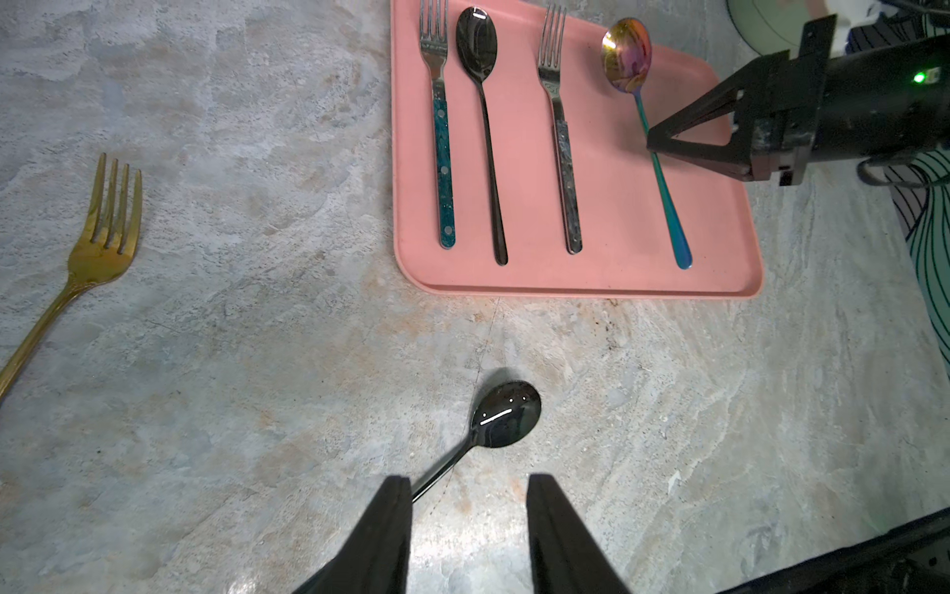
> If every pixel's x were replaced by width minus x, which side would the gold fork at 104,241 land on, right or left?
(A) left (B) right
B
> When handing tools across in bottom-to-top image order, which of the slim black spoon at 484,103 or the gold fork at 104,241 passes over last?
(A) the slim black spoon (B) the gold fork
A
> Taking the top-left corner as the origin, which would have the minimum y pixel coordinate, the loose black spoon at 505,417 or the iridescent spoon at 627,54?
(A) the iridescent spoon (B) the loose black spoon
A
> After exchanging the positions of the gold fork at 104,241 and the slim black spoon at 484,103, would the camera see the slim black spoon at 484,103 as the more distant of the two?
(A) no (B) yes
A
